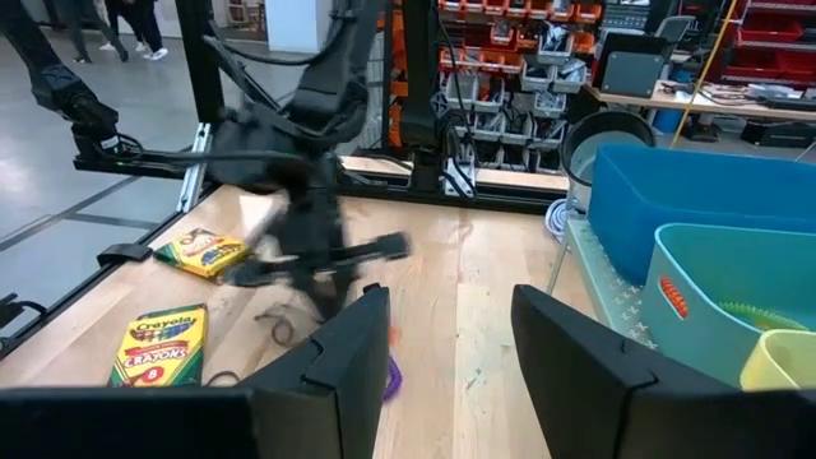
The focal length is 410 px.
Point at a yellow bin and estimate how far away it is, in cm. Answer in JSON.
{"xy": [788, 361], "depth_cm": 17.0}
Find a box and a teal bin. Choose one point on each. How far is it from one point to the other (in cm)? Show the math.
Box: at (160, 355), depth ≈ 38.3 cm
Teal bin: at (721, 265), depth ≈ 26.2 cm
Offset across the image ≈ 44.5 cm
Depth offset = 38.3 - 26.2 = 12.1 cm
Straight-line distance = √(offset across the image² + depth offset²) = √(44.5² + 12.1²) = 46.1 cm
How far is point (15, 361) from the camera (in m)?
0.382
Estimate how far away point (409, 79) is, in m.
0.590
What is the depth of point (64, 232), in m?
2.071
